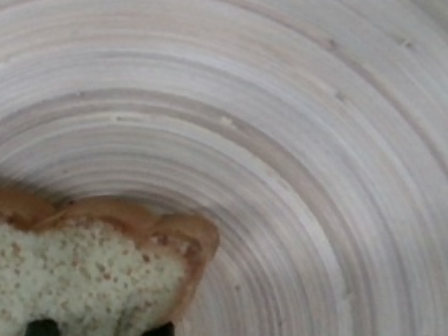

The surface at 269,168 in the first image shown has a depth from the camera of 159 mm.
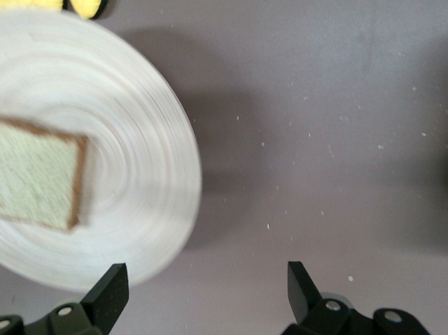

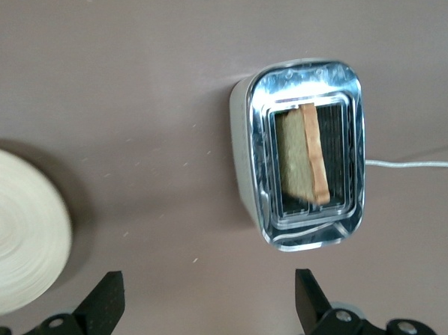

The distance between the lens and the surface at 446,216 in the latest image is 622 mm.
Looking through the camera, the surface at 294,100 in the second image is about 316 mm away.
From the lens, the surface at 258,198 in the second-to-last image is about 363 mm away.
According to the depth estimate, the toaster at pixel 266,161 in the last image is 364 mm from the camera.
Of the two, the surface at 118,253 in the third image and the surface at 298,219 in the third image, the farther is the surface at 118,253 in the third image.
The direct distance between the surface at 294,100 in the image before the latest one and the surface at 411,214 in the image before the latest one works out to 211 mm.
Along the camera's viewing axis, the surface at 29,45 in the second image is 272 mm out.
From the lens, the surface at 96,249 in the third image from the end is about 145 mm away.
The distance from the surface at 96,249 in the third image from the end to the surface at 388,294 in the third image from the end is 74 mm.
